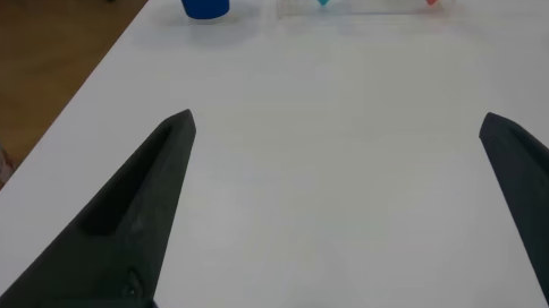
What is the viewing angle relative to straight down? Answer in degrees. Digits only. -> 44
